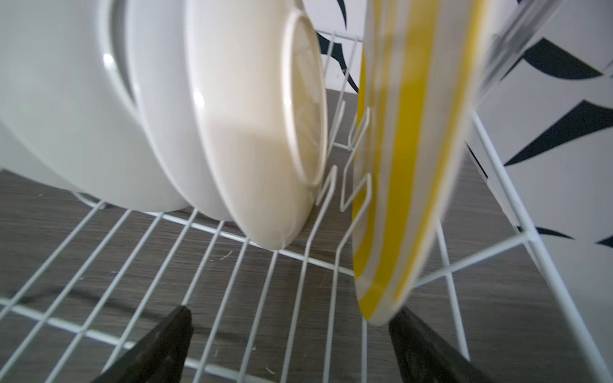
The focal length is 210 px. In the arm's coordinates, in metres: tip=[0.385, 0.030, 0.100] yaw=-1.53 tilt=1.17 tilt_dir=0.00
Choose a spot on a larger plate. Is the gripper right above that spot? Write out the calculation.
Larger plate: pixel (64, 113)
Going straight down, the gripper lands at: (290, 345)
Offset right in the image ≈ -0.127 m
Offset up in the image ≈ 0.075 m
Image right, in the arm's axes = (cos(yaw), sin(yaw)) = (cos(-1.53), sin(-1.53)) = (0.041, -0.999)
Image up, in the arm's axes = (-sin(yaw), cos(yaw)) = (0.999, 0.041)
Move = offset right · image right + offset up · image up = -0.127 · (0.041, -0.999) + 0.075 · (0.999, 0.041) = (0.070, 0.130) m
New position = tip + move = (0.385, 0.030) + (0.070, 0.130) = (0.455, 0.160) m
Distance to move = √(0.070² + 0.130²) = 0.148 m
Lined up (within 0.02 m)? 0.148 ≥ 0.02, so no
